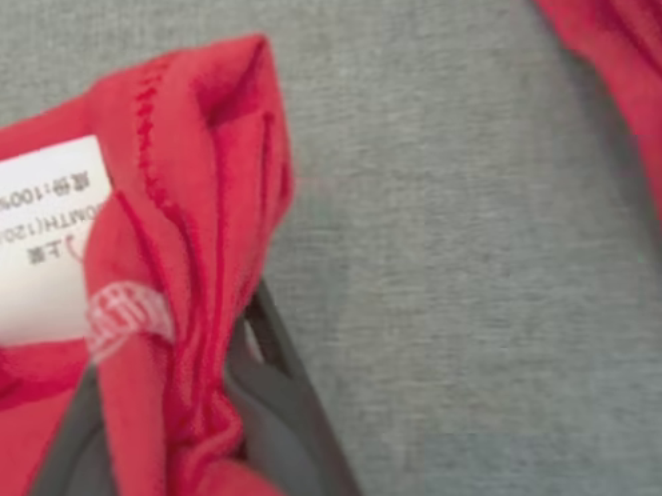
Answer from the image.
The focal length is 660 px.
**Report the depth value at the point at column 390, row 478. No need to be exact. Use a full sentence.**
The point at column 390, row 478 is at a depth of 136 millimeters.

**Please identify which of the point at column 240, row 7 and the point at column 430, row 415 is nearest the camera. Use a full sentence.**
In the depth comparison of the point at column 240, row 7 and the point at column 430, row 415, the closer one is the point at column 430, row 415.

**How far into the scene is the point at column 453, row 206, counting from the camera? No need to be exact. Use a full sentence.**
The point at column 453, row 206 is at a depth of 149 millimeters.

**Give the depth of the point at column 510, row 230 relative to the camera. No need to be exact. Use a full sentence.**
The distance between the lens and the point at column 510, row 230 is 148 millimeters.

